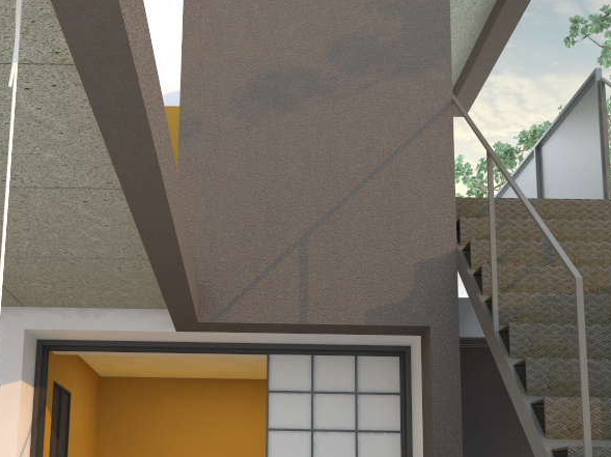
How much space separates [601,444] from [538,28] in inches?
657

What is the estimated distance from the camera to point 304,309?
5603 mm

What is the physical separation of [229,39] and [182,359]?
116 inches

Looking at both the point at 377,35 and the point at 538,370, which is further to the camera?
the point at 377,35

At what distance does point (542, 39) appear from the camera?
1947cm

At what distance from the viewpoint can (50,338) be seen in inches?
239

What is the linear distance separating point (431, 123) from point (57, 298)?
261 centimetres

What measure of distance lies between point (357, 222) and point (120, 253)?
1.73 meters

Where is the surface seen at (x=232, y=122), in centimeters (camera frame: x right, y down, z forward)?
(-47, -67, 594)

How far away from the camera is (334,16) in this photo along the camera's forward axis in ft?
20.4

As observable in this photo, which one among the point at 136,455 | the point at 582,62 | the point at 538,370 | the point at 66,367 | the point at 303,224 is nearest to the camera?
the point at 538,370

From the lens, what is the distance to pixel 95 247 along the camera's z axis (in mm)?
4506

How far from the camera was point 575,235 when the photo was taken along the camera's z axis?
19.3 ft

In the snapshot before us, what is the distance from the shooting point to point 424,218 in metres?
5.83

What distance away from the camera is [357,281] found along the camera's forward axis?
18.6 ft

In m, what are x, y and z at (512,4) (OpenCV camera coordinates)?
(1.70, -1.83, 7.99)

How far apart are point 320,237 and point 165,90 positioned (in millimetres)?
4579

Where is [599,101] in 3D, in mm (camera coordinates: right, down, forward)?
(2027, -868, 6681)

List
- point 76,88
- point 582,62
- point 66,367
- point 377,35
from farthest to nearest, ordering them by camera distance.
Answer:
1. point 582,62
2. point 66,367
3. point 377,35
4. point 76,88

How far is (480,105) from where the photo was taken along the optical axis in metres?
19.3

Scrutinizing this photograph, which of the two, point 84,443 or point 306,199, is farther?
point 84,443

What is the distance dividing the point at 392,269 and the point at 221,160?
1.28 metres
